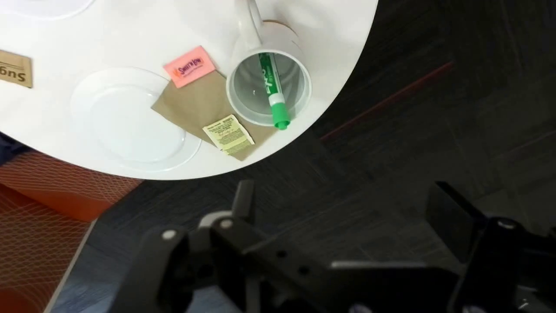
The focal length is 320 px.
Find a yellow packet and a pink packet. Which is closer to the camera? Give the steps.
Yellow packet: at (228, 135), depth ≈ 49.5 cm
Pink packet: at (192, 65), depth ≈ 42.1 cm
Comparison: 42.1 < 49.5
Closer to the camera: pink packet
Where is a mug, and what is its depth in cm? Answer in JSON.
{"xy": [267, 36], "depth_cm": 32.7}
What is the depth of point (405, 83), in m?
1.25
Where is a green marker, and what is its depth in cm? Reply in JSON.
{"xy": [280, 116], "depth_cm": 34.1}
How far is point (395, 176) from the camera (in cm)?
157.2
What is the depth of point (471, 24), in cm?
112.3
